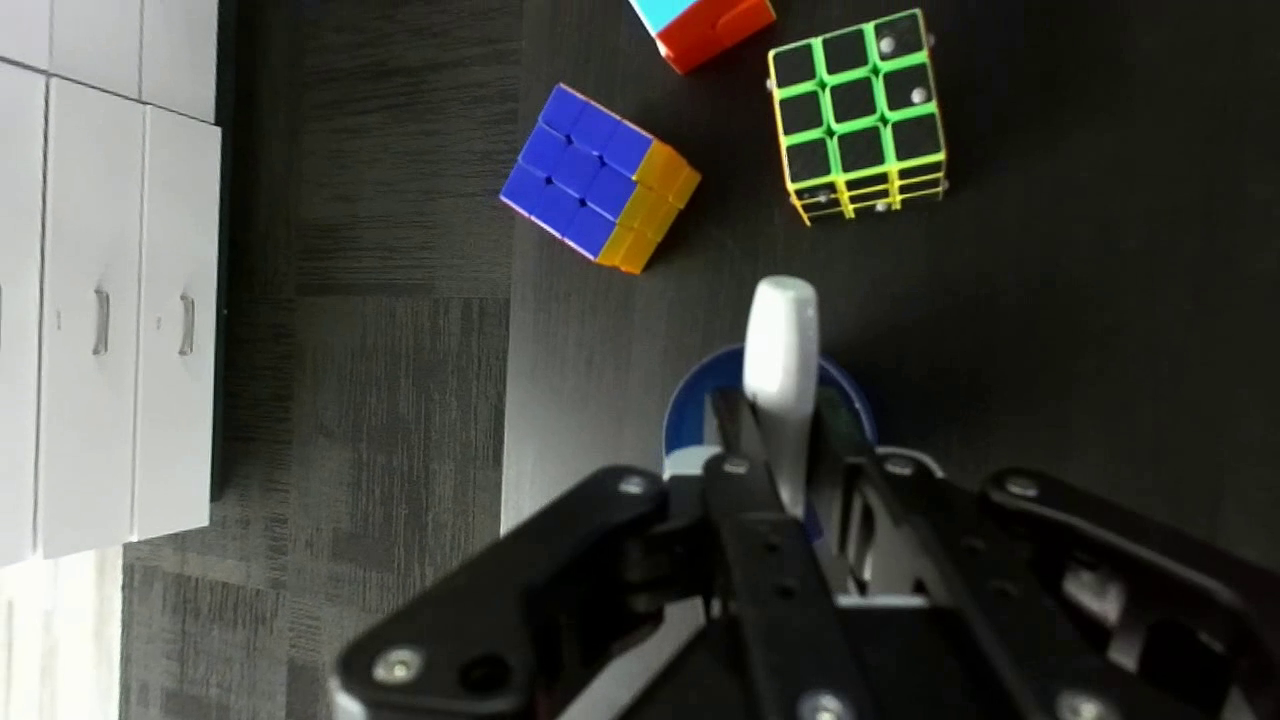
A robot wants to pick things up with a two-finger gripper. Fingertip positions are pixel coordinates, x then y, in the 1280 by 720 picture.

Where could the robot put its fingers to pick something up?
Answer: [[560, 268], [647, 97]]

